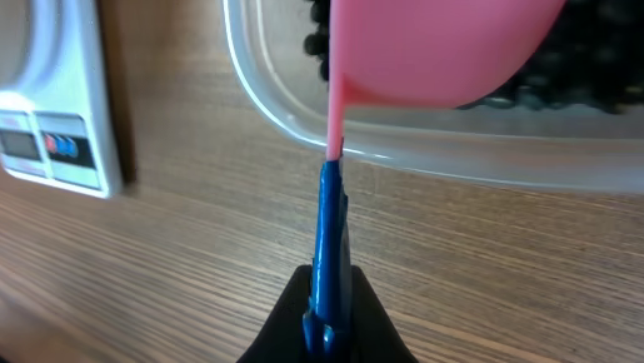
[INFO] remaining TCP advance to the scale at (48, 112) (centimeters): 20
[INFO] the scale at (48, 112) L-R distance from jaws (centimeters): left by 21
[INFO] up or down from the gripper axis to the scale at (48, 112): down
